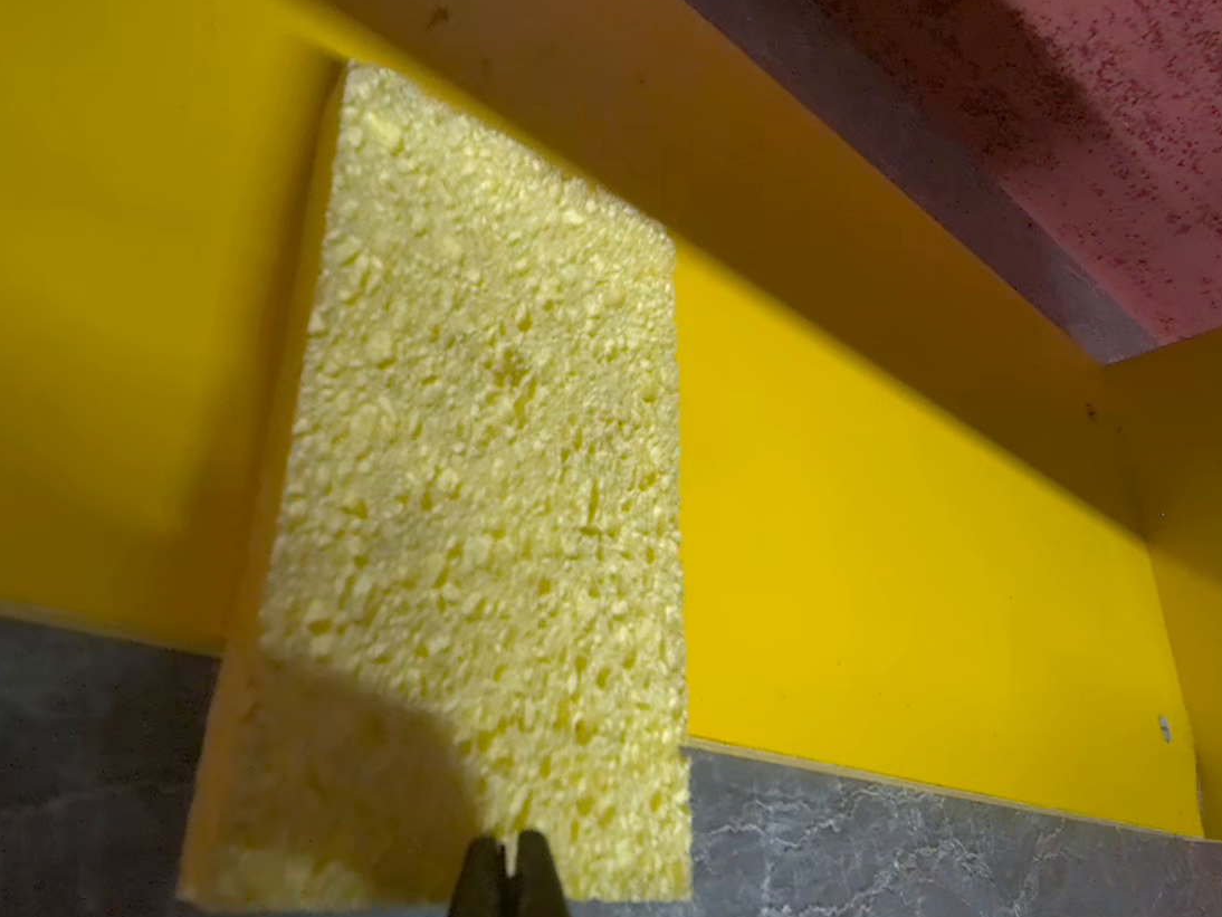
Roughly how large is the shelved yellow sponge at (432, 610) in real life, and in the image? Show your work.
Physical size ~ 12.1 cm
Edge pixels: (426, 93), (436, 903)
Apparent size = sqrt((436 - 426)**2 + (903 - 93)**2) = 810 px
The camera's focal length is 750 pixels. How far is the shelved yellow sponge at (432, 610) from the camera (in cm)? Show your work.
Depth = focal length * physical size / apparent size = 750 * 12.1 / 810 = 11.2 cm
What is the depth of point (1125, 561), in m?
0.319
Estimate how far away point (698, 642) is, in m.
0.158
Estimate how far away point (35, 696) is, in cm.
10.1
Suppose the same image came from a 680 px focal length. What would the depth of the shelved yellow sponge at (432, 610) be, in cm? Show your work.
Depth = focal length * physical size / apparent size = 680 * 12.1 / 810 = 10.2 cm
